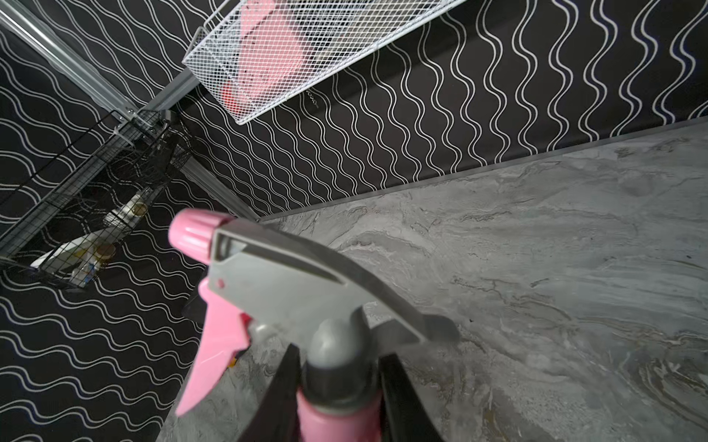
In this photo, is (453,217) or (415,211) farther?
(415,211)

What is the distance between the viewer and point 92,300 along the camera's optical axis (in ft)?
1.722

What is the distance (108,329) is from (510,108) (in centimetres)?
90.5

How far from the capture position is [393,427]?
62mm

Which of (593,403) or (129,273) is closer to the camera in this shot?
(593,403)

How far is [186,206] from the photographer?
71.8 centimetres

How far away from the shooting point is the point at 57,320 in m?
0.481

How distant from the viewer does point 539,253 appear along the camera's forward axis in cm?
35.3

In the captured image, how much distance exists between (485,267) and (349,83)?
1.258 feet

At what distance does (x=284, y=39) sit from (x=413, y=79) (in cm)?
23.5

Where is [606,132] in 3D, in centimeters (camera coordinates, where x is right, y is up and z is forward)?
(44.6, 13.3, 41.8)

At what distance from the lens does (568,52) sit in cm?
36.2

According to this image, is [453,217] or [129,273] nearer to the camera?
[453,217]

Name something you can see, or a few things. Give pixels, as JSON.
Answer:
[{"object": "spray nozzle", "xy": [290, 291]}]

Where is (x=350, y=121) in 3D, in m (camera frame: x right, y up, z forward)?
(0.016, 0.188, 0.524)

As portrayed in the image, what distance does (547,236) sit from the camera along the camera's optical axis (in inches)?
14.20

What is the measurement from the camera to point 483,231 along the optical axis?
416 millimetres

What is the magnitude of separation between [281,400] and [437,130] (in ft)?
1.678
